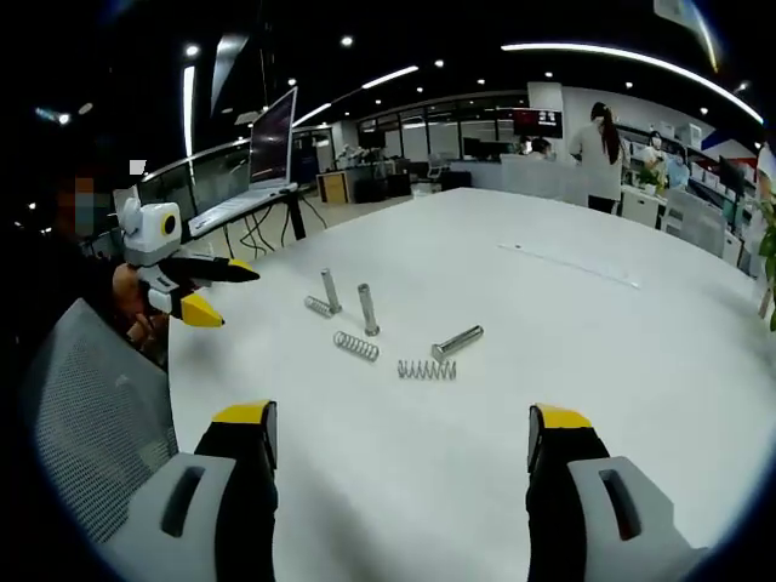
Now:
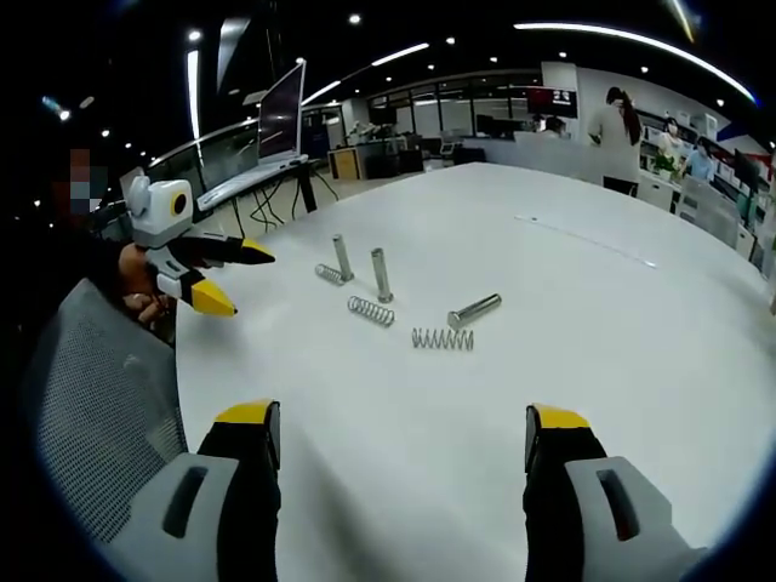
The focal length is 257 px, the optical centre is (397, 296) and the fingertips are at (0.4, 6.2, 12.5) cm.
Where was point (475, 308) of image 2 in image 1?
[457, 341]
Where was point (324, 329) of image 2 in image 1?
[312, 360]
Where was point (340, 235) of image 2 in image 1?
[328, 269]
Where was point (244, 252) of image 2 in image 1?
[231, 270]
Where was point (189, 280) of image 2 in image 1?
[179, 294]
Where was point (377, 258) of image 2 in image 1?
[364, 294]
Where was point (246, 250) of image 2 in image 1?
[233, 268]
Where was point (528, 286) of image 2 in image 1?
[510, 316]
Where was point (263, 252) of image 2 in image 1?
[250, 271]
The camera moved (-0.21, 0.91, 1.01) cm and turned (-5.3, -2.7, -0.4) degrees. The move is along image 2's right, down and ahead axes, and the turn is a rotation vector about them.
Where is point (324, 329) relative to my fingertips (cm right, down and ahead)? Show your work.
In image 1: (312, 360)
Lens distortion: small
Corrected for the turn = (312, 360) rotated by (5.3, 2.7, 0.4) degrees = (326, 334)
Disparity in y = 334 - 329 = 5 px, too small to triangulate
Depth ≈ 24.9 cm
Right of the camera ≈ -7.3 cm
Down from the camera ≈ 3.3 cm
From the fingertips = (right, down, depth) - fingertips = (-7.3, 3.3, 24.9) - (0.4, 6.2, 12.5) = (-7.7, -2.9, 12.4) cm
Between the fingers? no
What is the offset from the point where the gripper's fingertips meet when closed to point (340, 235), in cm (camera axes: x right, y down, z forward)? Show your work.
In image 1: (328, 269)
Lens distortion: small
Corrected for the turn = (328, 269) rotated by (5.3, 2.7, 0.4) degrees = (340, 245)
Disparity in y = 245 - 235 = 10 px
Pixels from centre = 245 - 296 = -51 px
Depth = (focal length · move down - pixels from centre · move ahead) / disparity = (257 · 0.91 - (-51) · 1.01) / 10 = (233.87 - (-51.51)) / 10 = 285.38 / 10 = 28.5 cm
Right of the camera ≈ -6.6 cm
Down from the camera ≈ -7.0 cm
From the fingertips = (right, down, depth) - fingertips = (-6.6, -7.0, 28.5) - (0.4, 6.2, 12.5) = (-7.0, -13.2, 16.0) cm
Between the fingers? no
